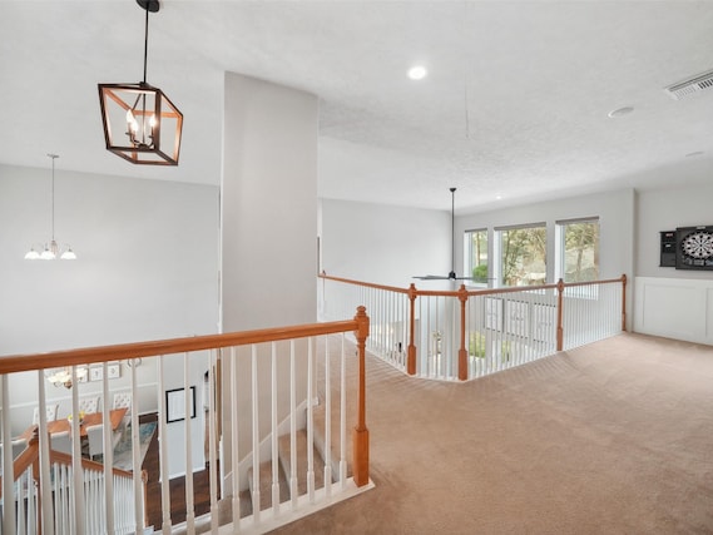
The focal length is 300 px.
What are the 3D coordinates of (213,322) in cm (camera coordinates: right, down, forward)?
(-276, 107, 595)

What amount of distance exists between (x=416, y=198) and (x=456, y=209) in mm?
1945

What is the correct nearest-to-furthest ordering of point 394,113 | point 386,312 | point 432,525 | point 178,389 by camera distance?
point 432,525 < point 394,113 < point 386,312 < point 178,389

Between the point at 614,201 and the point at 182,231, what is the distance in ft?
26.2

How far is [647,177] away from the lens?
465 cm

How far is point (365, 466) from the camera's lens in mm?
1836

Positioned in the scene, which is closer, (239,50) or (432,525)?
(432,525)

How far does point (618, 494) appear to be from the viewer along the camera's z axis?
5.61 ft

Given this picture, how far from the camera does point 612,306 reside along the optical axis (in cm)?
517

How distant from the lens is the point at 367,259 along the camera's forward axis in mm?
7225

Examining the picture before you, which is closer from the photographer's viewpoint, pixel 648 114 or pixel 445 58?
pixel 445 58

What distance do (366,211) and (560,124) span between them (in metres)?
4.56

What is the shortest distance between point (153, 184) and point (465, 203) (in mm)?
6599

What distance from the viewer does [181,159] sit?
14.9 feet

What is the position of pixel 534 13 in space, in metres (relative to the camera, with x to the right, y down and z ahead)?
(1.02, -1.45, 1.69)

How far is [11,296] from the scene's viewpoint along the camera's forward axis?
188 inches

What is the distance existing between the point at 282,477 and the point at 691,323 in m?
6.33

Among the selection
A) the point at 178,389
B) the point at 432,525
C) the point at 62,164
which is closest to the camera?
the point at 432,525

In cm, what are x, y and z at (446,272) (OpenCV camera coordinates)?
(258, 14, 853)

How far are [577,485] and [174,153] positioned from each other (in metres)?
3.15

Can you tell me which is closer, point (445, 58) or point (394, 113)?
point (445, 58)

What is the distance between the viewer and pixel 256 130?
2.37 metres

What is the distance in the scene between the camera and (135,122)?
5.31 ft
